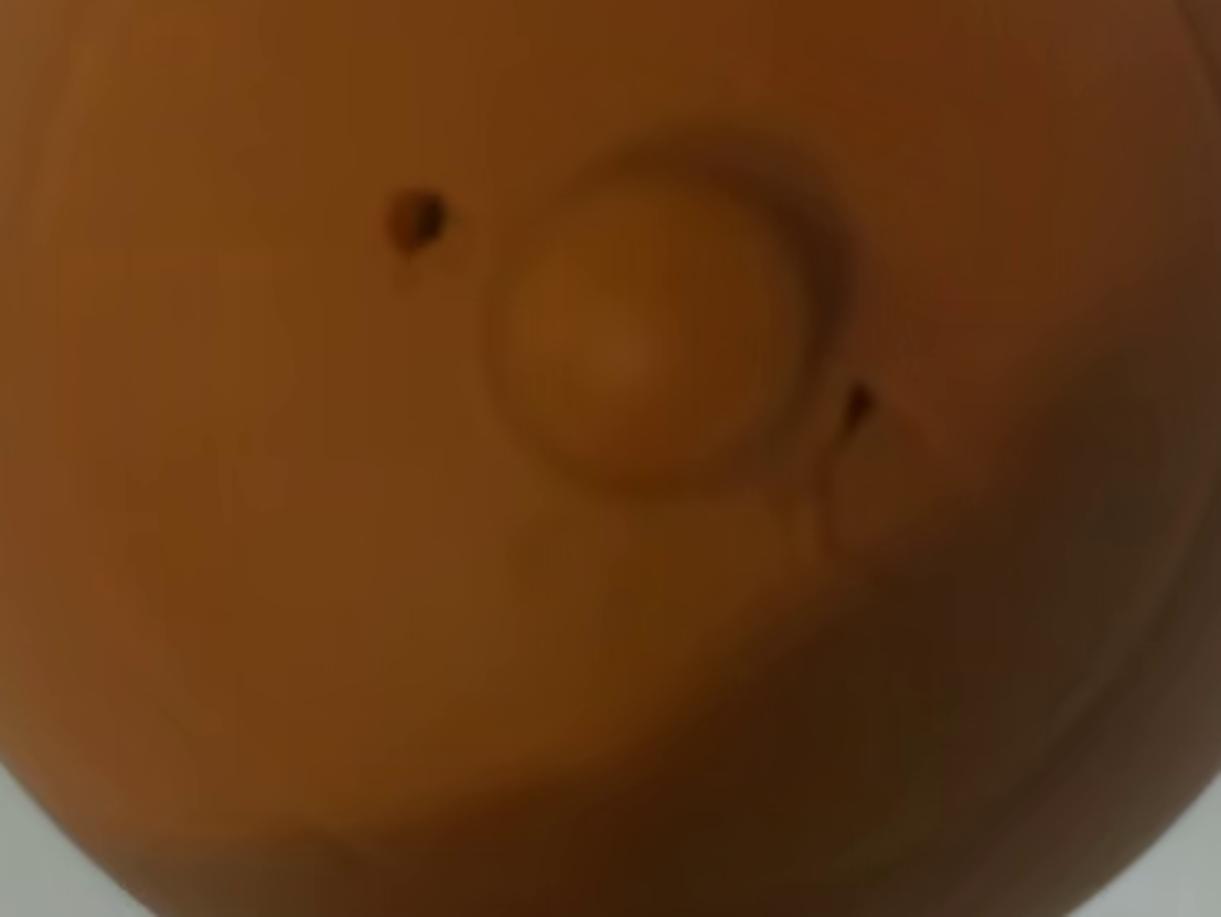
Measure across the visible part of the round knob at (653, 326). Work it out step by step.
True span: about 1.4 cm
Endpoints: (653, 173), (653, 488)
Span in the image = 488 - 173 = 315 px
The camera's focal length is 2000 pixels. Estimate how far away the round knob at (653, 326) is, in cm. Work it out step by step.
Distance from the camera = focal length * true span / span in the image = 2000 * 1.4 / 315 = 8.9 cm
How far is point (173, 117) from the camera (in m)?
0.091
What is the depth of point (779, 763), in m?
0.096
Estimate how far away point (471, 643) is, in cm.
9.3
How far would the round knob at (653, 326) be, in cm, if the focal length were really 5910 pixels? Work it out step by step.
Distance from the camera = focal length * true span / span in the image = 5910 * 1.4 / 315 = 26.3 cm
